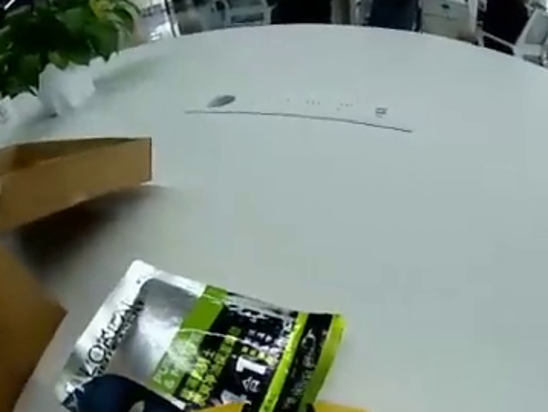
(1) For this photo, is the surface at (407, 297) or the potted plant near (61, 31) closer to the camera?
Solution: The surface at (407, 297).
